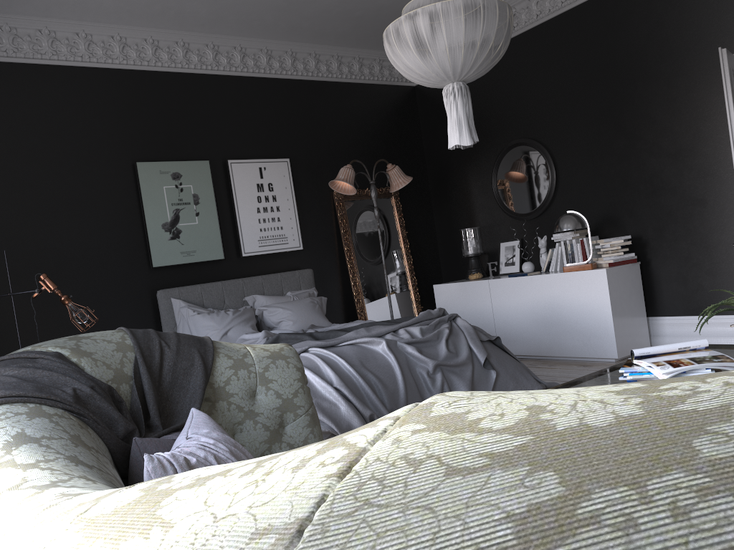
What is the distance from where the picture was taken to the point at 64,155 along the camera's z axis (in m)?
5.95

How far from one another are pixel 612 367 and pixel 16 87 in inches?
219

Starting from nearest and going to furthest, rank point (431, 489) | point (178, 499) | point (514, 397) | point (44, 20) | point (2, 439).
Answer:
1. point (431, 489)
2. point (514, 397)
3. point (178, 499)
4. point (2, 439)
5. point (44, 20)

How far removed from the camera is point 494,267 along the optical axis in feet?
24.7

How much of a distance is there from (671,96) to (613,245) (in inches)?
56.5

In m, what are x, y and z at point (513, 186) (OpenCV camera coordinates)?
(1.70, -1.17, 7.36)

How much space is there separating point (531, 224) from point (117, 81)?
4639 mm

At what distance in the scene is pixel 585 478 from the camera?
0.27 meters

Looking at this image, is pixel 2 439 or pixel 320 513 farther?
pixel 2 439

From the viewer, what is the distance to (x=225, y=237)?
6824mm

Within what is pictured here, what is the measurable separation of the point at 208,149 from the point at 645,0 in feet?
14.8

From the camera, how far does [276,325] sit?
6.45 m

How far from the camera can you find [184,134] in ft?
21.8

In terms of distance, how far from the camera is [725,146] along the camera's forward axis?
5.47m

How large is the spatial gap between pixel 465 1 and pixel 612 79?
337 centimetres

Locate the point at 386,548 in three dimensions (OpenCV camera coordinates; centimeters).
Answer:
(1, 11, 28)

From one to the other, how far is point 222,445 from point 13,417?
19.1 inches

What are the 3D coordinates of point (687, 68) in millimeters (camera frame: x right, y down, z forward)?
(2844, -1946, 5635)

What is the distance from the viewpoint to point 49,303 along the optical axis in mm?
5798

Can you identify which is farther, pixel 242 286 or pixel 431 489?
pixel 242 286

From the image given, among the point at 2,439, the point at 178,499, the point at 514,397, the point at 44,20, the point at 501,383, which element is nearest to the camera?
the point at 514,397

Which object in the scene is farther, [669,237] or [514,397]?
[669,237]

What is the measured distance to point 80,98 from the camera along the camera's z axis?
606cm
